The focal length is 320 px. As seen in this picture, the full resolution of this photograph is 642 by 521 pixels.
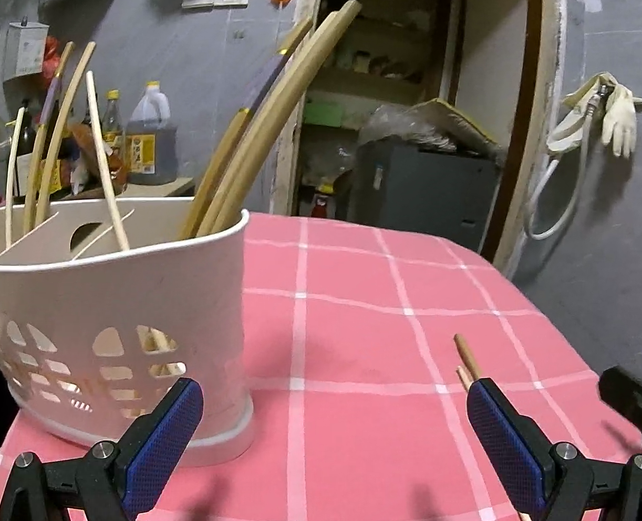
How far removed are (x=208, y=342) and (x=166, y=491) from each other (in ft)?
0.307

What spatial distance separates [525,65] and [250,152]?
3.627ft

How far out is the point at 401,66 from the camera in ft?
5.809

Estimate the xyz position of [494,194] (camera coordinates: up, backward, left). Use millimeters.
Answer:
(295, -1219, -733)

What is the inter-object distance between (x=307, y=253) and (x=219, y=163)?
0.244m

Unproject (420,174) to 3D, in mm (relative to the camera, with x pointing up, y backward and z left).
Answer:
(330, -1149, -369)

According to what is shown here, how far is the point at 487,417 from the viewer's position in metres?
0.085

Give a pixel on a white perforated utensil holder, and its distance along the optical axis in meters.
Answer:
(120,314), 0.094 meters

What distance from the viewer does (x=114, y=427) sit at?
0.119 metres

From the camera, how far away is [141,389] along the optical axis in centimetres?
11.2

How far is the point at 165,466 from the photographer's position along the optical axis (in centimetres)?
7.2

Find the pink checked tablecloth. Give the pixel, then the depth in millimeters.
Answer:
[356,336], 258 millimeters

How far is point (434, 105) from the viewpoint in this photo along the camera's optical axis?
3.626ft

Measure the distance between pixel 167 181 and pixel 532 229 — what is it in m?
1.036

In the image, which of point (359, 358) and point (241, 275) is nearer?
point (241, 275)

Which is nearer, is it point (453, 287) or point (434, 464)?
point (434, 464)

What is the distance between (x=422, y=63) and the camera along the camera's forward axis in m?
1.750

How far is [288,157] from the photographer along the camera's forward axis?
77.7cm

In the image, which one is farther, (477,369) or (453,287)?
(453,287)
